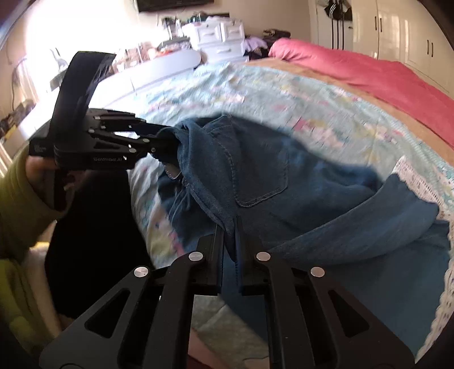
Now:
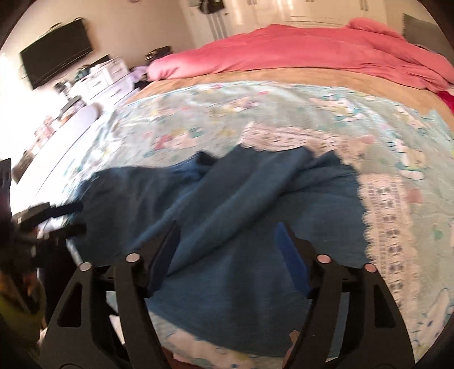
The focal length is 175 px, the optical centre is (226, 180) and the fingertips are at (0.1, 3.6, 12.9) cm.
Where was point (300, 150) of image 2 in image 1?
[435, 206]
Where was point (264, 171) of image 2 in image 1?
[415, 210]
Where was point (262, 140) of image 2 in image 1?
[410, 179]
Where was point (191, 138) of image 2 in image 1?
[337, 140]
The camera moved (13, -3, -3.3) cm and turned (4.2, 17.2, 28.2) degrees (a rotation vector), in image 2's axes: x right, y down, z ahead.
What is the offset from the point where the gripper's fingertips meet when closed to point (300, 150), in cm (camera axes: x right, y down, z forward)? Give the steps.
Same point in image 1: (435, 206)
Lens distortion: too large to triangulate
Estimated depth: about 21.9 cm
Right of the camera: about 10.0 cm
Down from the camera: about -4.1 cm
Offset = (right, down, depth) - fingertips = (10.0, -4.1, 21.9) - (0.1, 3.6, 12.9) = (9.9, -7.7, 9.0) cm
If I closed now, would that point be between the fingertips? no
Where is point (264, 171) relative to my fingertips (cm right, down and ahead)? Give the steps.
Same point in image 1: (415, 210)
Lens distortion: too large to triangulate
Estimated depth: about 20.8 cm
Right of the camera = (x - centre x) * depth / focal length = (264 - 226) * 20.8 / 175 = 4.5 cm
Down from the camera = (y - centre y) * depth / focal length = (171 - 180) * 20.8 / 175 = -1.1 cm
Offset = (right, down, depth) - fingertips = (4.5, -1.1, 20.8) - (0.1, 3.6, 12.9) = (4.4, -4.7, 7.9) cm
If I closed now, would that point be between the fingertips? no
